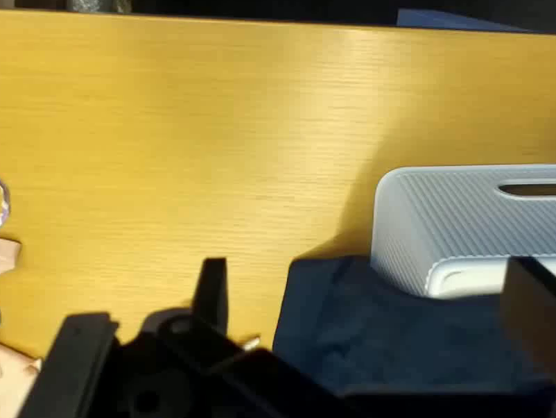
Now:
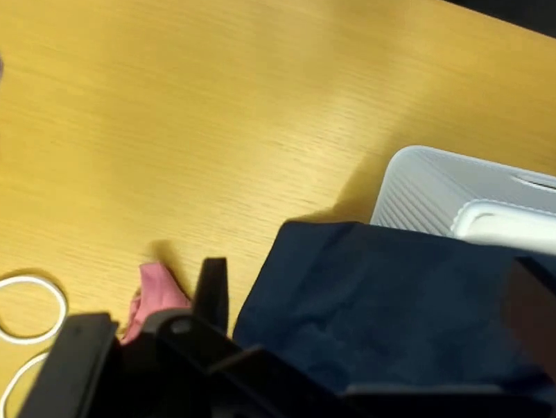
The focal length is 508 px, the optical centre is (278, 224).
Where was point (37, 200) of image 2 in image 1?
[72, 290]
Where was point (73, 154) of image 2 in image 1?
[90, 247]
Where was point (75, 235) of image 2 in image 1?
[112, 311]
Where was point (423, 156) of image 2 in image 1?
[404, 184]
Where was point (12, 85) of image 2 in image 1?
[20, 204]
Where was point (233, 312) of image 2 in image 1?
[266, 344]
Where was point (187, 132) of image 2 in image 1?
[182, 206]
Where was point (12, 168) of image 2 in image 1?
[44, 269]
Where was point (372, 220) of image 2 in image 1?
[372, 244]
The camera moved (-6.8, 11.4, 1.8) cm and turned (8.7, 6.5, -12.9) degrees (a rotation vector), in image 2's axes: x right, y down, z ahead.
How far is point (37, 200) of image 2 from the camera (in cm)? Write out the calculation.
Match in image 1: (72, 290)
Lens distortion: small
Without the rotation = (72, 290) rotated by (-8.7, -6.5, 12.9) degrees = (-24, 317)
Parallax in y = 317 - 200 = 117 px
Pixels from centre = 317 - 224 = 93 px
Depth = (focal length * move down - pixels from centre * move ahead) / parallax = (508 * 11.4 - 93 * 1.8) / 117 = (5791.2 - 167.4) / 117 = 5623.8 / 117 = 48.1 cm
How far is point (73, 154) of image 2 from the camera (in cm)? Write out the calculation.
Match in image 1: (90, 247)
Lens distortion: small
Without the rotation = (90, 247) rotated by (-8.7, -6.5, 12.9) degrees = (9, 276)
Parallax in y = 276 - 154 = 122 px
Pixels from centre = 276 - 224 = 52 px
Depth = (focal length * move down - pixels from centre * move ahead) / parallax = (508 * 11.4 - 52 * 1.8) / 122 = (5791.2 - 93.6) / 122 = 5697.6 / 122 = 46.7 cm
